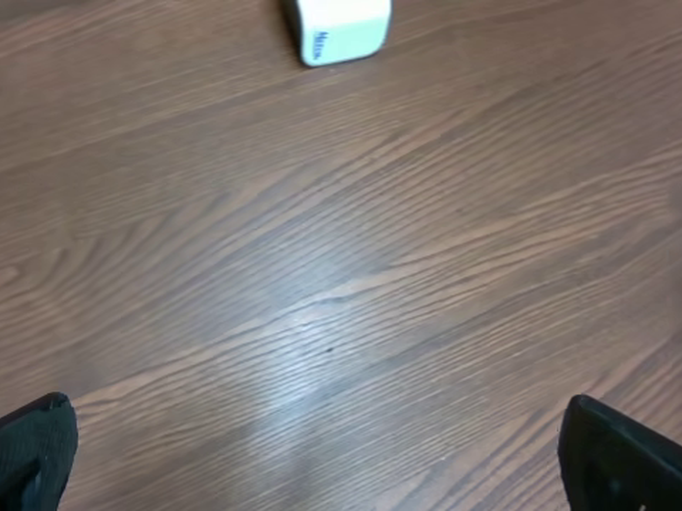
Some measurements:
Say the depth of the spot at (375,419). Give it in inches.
14.8 in

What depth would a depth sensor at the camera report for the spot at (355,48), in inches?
18.5 in

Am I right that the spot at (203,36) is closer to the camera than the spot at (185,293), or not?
nope

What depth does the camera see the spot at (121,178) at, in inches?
15.9 in

